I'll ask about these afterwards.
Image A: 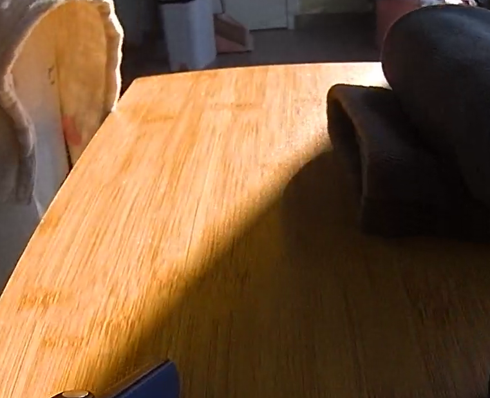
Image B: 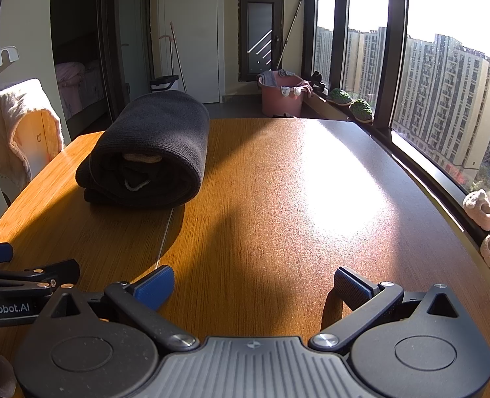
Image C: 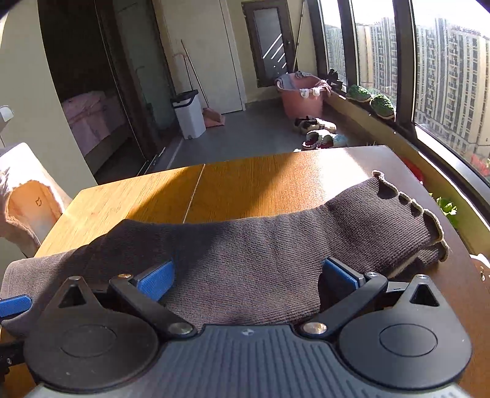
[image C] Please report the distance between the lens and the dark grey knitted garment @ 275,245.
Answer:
20.2 centimetres.
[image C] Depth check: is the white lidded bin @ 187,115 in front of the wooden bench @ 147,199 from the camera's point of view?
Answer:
No.
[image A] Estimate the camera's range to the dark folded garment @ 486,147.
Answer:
14.8 centimetres.
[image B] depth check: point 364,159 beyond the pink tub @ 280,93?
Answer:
No.
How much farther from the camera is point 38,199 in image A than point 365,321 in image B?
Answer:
27.5 centimetres.
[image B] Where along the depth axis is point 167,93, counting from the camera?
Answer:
25.2 centimetres.
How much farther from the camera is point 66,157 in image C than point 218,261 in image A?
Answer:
33.9 centimetres.
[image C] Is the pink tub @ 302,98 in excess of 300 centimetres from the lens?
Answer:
No.
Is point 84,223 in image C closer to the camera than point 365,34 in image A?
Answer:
Yes.
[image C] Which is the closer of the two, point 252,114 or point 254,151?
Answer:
Point 254,151.
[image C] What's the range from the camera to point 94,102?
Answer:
134.7 centimetres.
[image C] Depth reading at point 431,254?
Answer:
15.6 centimetres.
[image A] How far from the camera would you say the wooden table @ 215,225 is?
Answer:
22.2 centimetres.
